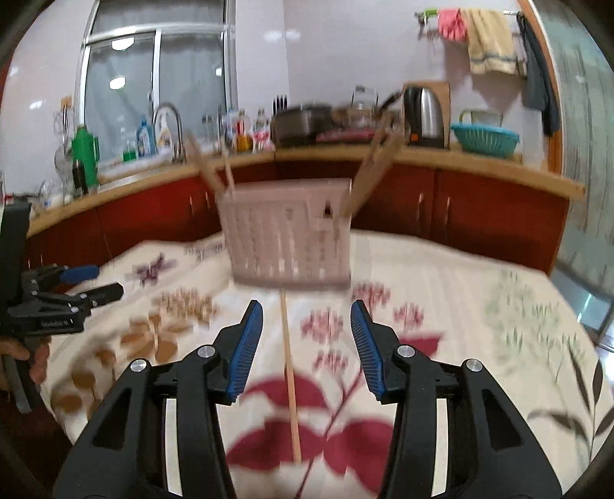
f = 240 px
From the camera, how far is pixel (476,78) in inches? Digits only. 25.6
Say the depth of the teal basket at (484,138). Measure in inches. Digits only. 22.9
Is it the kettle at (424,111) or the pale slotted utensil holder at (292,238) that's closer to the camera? pale slotted utensil holder
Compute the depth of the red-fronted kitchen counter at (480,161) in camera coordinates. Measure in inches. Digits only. 16.5
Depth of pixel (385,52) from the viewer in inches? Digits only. 36.1
